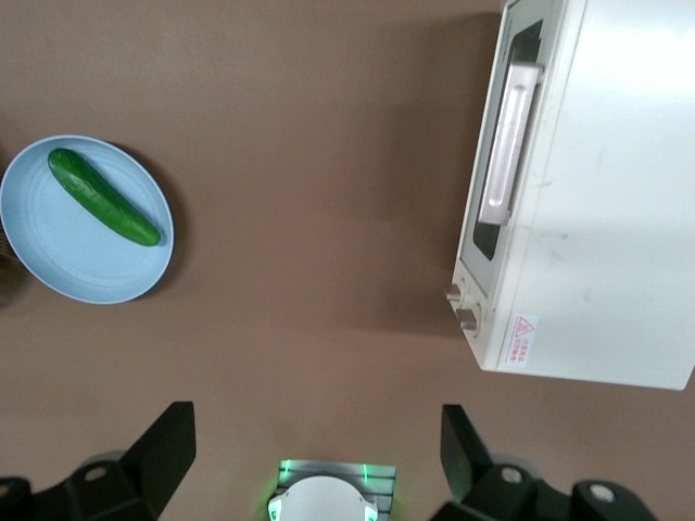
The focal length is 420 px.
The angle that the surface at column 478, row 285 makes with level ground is 86°.
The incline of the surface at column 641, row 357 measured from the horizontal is 1°.
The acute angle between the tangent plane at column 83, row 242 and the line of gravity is 89°.
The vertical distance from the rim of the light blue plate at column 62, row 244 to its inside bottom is 1.9 cm.
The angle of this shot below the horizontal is 71°.
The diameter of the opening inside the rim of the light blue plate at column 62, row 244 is 20.8 cm.
